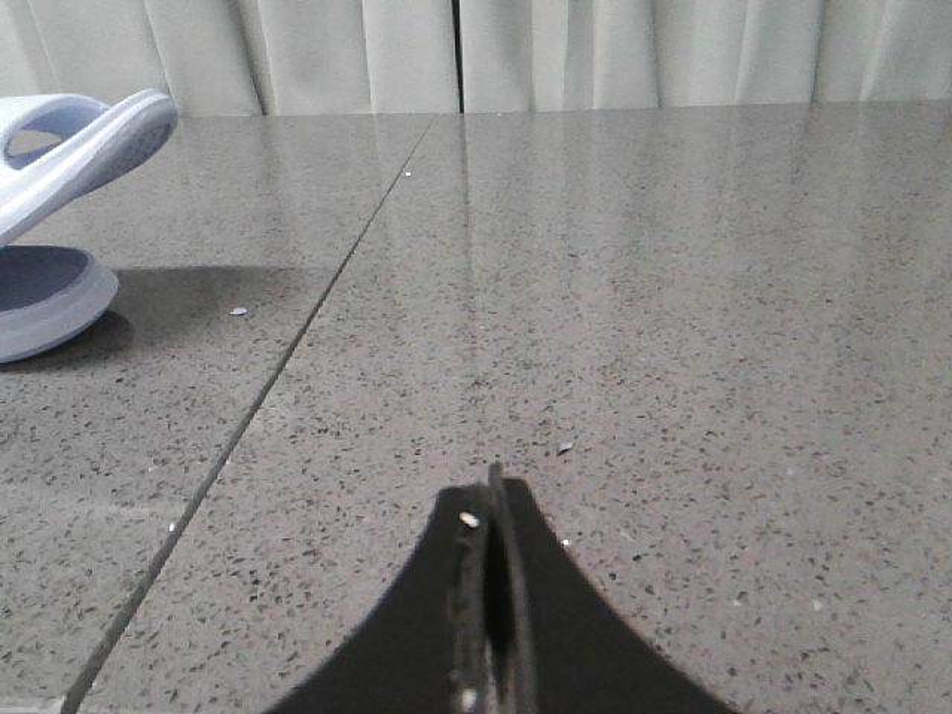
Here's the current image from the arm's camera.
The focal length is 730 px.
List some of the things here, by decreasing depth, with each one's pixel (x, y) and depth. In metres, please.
- white plastic object: [48, 295]; 0.323 m
- white plastic object: [100, 143]; 0.286 m

